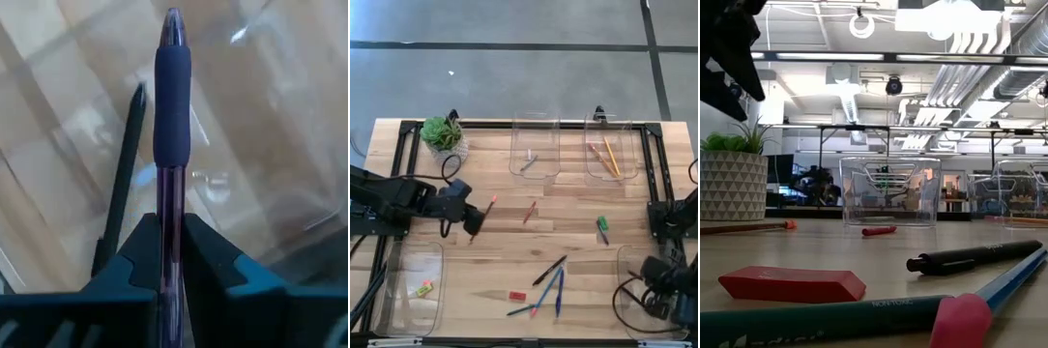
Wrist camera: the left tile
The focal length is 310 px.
How far is point (346, 256) from point (83, 217), in cm? Round it. Spell it out.

Eighteen centimetres

distance from camera to the black pen @ (123, 164), in cm? Round it. Spell it out.

Twenty centimetres

Taking 30 centimetres as the threshold, is point (208, 55) beyond it from the camera? Write 1 for yes and 0 for no.

0

What depth does the camera see point (196, 254) at, in cm? Round it. Spell it out.

Eight centimetres

how far point (282, 84) from point (95, 145)
I need it in cm. Round it. Spell it out.

Thirteen centimetres

Camera distance of point (95, 145), in cm? Round it. Spell it out.

Twenty-one centimetres

How far is point (282, 84) from where the picture was taken, in cm? Round it. Spell it out.

Twenty-one centimetres

